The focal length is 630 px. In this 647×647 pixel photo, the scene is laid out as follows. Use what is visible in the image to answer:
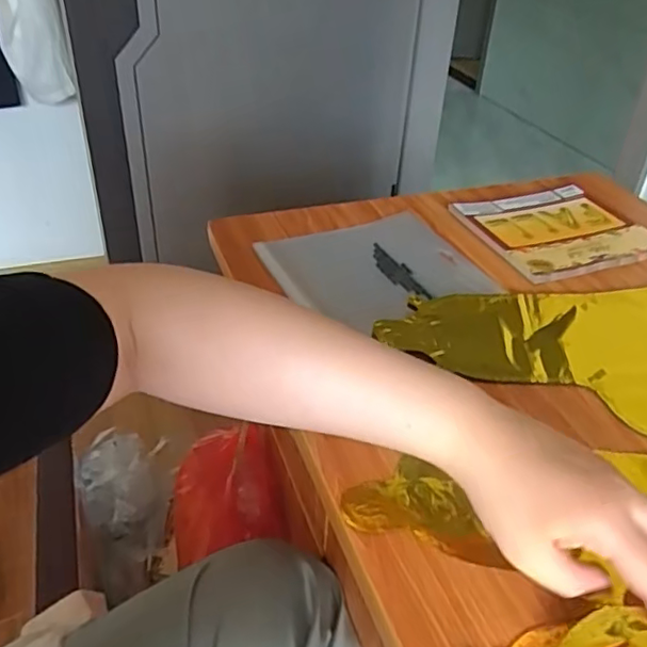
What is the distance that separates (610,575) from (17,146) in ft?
5.698

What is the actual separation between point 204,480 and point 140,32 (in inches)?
42.92

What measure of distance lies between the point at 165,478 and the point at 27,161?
1.018 metres

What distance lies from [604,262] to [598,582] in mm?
418

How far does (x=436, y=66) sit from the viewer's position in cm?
191.5

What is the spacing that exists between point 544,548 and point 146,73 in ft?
5.228

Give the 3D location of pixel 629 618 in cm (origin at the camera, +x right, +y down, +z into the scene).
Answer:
(15.7, 15.1, 32.2)

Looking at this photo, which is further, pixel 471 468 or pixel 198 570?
pixel 198 570

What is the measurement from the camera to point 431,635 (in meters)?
0.348

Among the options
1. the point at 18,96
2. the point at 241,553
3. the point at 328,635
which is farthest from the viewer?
the point at 18,96

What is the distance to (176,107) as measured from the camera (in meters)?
1.778

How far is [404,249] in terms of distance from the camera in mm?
666

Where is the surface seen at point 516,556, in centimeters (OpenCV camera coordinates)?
(10.6, 12.8, 34.6)

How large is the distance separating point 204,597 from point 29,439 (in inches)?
10.33

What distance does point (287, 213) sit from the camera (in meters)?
0.752

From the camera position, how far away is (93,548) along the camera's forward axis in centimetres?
122.3

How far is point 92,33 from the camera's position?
4.702 feet

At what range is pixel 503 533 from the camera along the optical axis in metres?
0.342

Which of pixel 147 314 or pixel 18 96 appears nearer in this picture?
pixel 147 314

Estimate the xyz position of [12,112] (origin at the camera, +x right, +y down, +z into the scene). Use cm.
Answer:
(-78.2, -53.2, 158.5)

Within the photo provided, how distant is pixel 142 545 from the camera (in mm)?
1202

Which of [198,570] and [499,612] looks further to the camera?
[198,570]

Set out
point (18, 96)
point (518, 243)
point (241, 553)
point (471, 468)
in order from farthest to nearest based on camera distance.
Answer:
1. point (18, 96)
2. point (518, 243)
3. point (241, 553)
4. point (471, 468)
